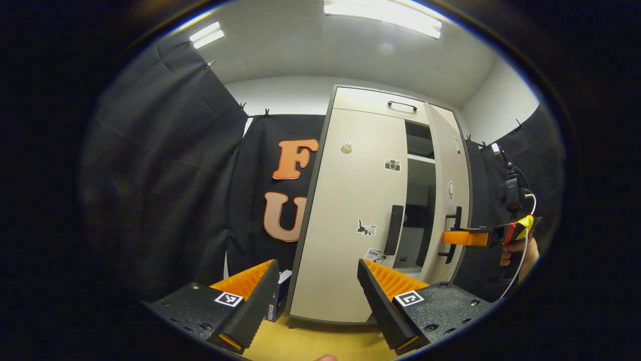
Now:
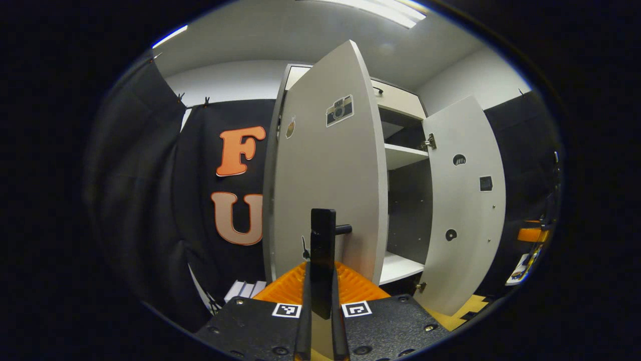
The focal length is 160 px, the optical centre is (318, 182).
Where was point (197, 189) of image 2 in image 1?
[253, 187]
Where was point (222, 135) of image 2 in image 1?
[281, 144]
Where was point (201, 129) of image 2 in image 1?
[262, 136]
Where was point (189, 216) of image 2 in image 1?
[240, 210]
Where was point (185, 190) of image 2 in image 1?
[241, 187]
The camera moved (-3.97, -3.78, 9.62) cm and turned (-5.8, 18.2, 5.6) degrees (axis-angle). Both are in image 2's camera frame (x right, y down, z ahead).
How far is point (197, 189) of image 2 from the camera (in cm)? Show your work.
Same point in image 1: (253, 187)
Lens distortion: too large to triangulate
Estimated depth: about 69.4 cm
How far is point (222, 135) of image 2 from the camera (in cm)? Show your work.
Same point in image 1: (281, 144)
Lens distortion: too large to triangulate
Estimated depth: about 74.8 cm
